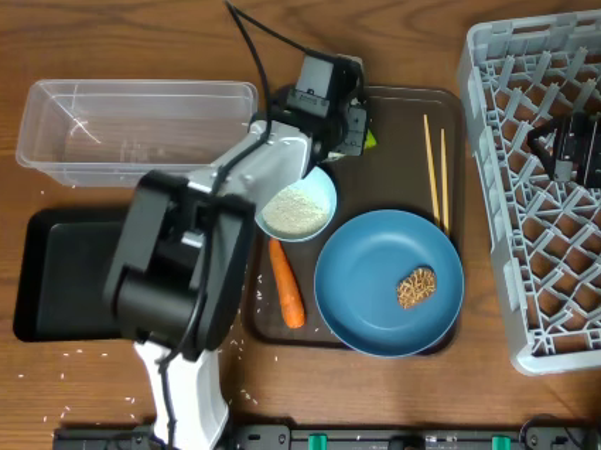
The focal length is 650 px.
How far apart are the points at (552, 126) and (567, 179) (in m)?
0.054
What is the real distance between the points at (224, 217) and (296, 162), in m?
0.174
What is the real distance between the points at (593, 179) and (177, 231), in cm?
37.0
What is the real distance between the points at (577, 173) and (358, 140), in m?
0.340
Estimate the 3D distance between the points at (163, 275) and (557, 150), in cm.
36.5
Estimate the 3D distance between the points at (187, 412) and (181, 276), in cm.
17.0
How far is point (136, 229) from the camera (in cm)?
50.1
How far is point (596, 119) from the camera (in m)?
0.578
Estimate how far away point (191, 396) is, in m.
0.591
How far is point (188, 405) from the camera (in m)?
0.598
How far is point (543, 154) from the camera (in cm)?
64.0
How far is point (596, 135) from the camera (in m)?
0.578
